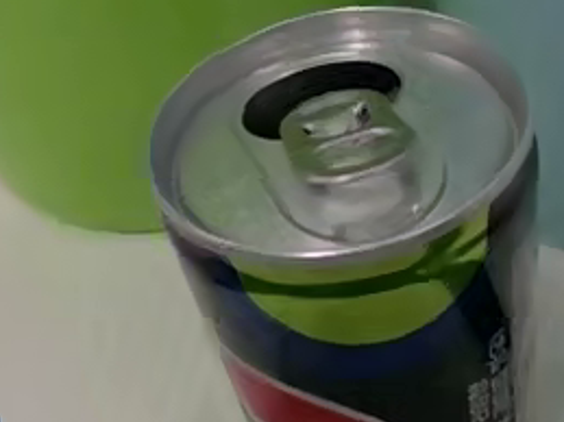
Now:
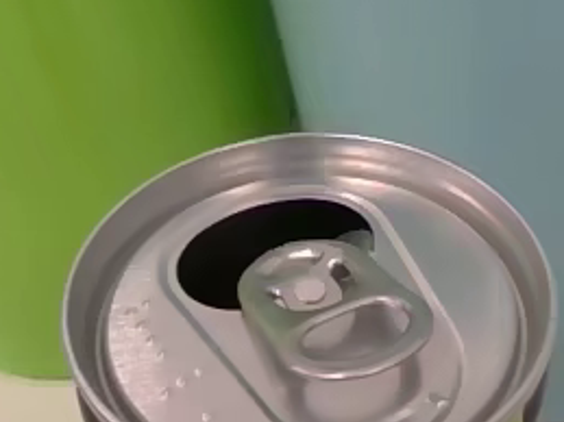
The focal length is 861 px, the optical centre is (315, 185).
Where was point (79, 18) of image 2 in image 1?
out of view
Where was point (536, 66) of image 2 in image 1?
out of view
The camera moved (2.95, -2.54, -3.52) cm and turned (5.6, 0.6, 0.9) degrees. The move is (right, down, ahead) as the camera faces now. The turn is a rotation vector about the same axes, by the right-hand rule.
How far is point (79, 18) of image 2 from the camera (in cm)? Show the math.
Match in image 1: out of view, so can't triangulate
Depth by eye ≈ 22.5 cm
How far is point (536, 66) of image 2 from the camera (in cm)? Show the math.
Match in image 1: out of view, so can't triangulate
Depth by eye ≈ 17.5 cm
